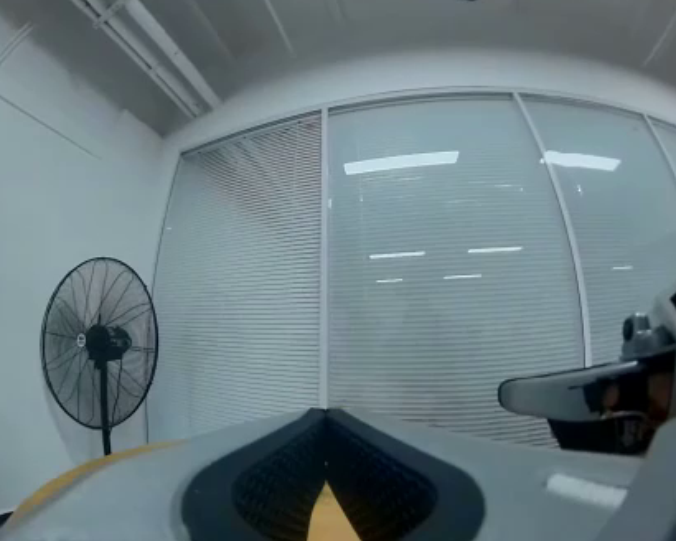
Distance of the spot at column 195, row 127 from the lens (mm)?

Somewhere near 1610mm.

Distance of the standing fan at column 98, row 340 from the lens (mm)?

Somewhere near 818mm.

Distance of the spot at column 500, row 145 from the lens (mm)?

Somewhere near 1089mm.

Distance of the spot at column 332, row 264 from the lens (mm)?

Somewhere near 1099mm.

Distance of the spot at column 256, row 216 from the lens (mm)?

Somewhere near 1258mm.

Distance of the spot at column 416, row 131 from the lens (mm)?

Somewhere near 1205mm.

